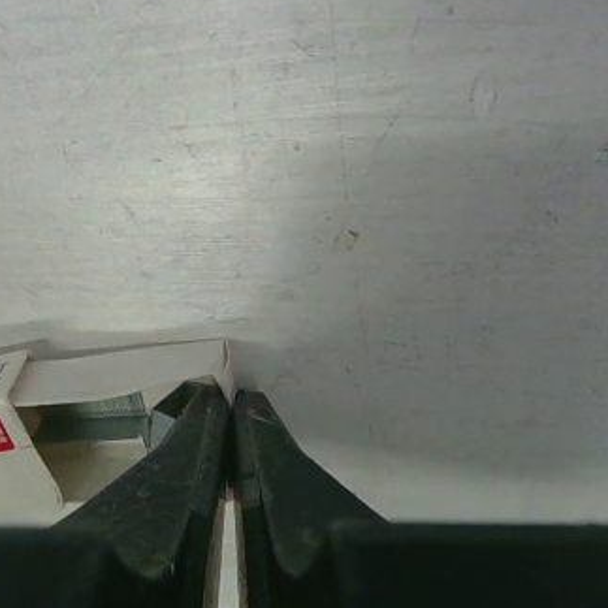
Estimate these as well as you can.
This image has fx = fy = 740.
Compute the lateral displacement of the small white labelled staple box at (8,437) from the center of the fingertips. Answer: 43 mm left.
